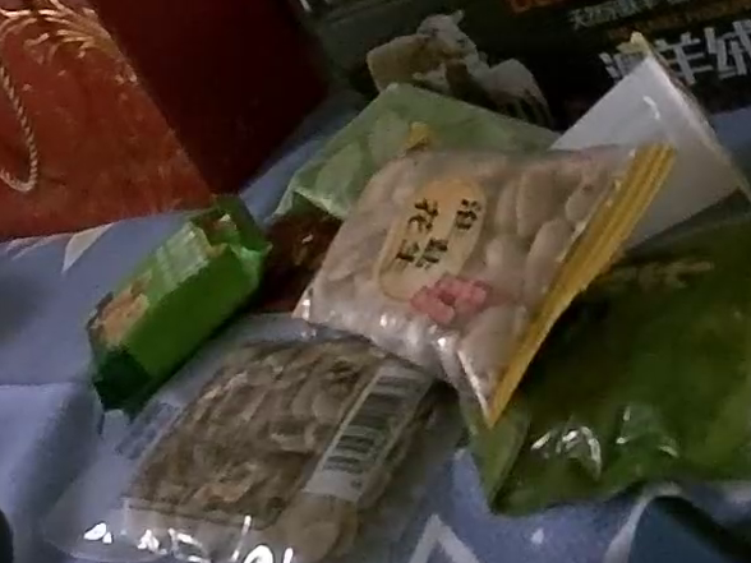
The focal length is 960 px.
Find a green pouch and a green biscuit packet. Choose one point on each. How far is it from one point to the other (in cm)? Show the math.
Green pouch: pixel (198, 278), depth ≈ 28.4 cm
Green biscuit packet: pixel (709, 359), depth ≈ 15.9 cm
Gap in the image plane ≈ 10.6 cm
Depth gap = 28.4 - 15.9 = 12.5 cm
Straight-line distance = √(gap in the image plane² + depth gap²) = √(10.6² + 12.5²) = 16.4 cm
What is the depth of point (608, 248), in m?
0.170
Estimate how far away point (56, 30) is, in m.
0.396
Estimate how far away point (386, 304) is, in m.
0.208
